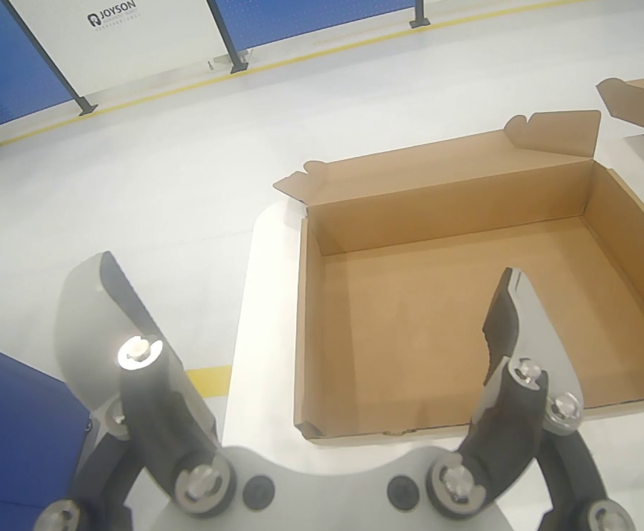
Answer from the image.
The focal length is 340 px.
please estimate depth for point [363, 423]
A rough figure will do.
Approximately 29 cm.
From this vantage point, how far off is point [273, 156]? A rough figure will do.
196 cm.
Quick sanity check: point [514, 88] more than 380 cm out from the camera?
nope
does point [235, 417] sit further than 13 cm away from the lens
yep
